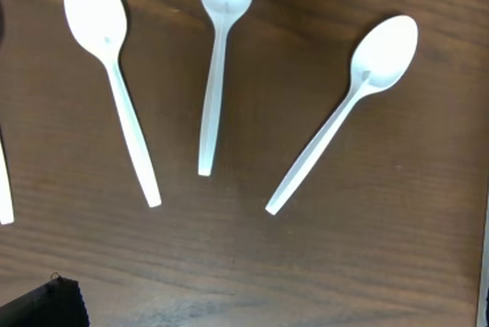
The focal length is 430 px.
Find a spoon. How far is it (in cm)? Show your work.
Location: (385, 51)
Edges: (268, 210), (411, 19)
Size in the image = sqrt((411 - 268)^2 + (210 - 19)^2) = 239 px
Real size ≈ 16.9 cm
Distance = focal length * real size / size in the image = 430 * 16.9 / 239 = 30.4 cm
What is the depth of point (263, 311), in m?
0.29
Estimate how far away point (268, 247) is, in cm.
29.2
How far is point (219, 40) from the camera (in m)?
0.30
